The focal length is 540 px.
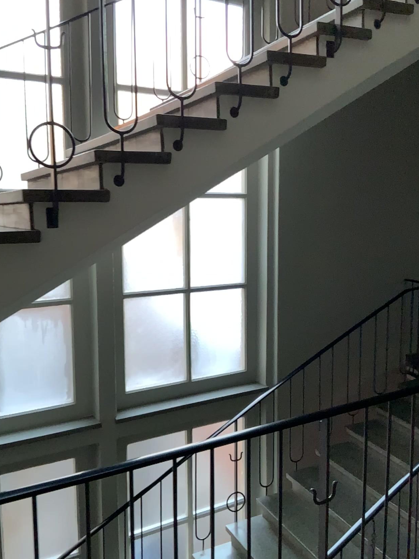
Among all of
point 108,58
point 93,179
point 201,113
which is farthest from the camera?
point 108,58

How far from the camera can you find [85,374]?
4347 millimetres

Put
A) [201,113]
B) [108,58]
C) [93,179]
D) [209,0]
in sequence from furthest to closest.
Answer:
[209,0]
[108,58]
[201,113]
[93,179]

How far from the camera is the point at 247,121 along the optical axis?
259 cm

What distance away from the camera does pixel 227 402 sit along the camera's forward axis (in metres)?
4.94

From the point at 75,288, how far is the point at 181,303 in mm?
1003

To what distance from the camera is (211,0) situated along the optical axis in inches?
180

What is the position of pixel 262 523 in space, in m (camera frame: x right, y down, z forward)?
(0.43, 2.00, 4.49)

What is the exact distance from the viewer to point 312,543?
4147mm

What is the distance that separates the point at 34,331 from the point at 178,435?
158cm

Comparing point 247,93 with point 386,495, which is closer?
point 386,495

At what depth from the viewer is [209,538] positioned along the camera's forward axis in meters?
1.90

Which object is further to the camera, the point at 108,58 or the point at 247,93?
the point at 108,58

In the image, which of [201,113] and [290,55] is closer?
[201,113]

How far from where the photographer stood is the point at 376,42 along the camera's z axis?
291 centimetres

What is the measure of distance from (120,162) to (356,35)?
1.50 metres

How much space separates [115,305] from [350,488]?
2.32 m

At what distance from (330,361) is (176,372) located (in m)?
1.43

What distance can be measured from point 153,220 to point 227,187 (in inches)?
101

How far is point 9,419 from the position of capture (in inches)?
162

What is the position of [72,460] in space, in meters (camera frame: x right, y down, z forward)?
(-1.07, 1.42, 4.28)

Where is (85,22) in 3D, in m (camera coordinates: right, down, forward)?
(-0.93, -1.91, 3.96)

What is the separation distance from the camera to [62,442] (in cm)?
424
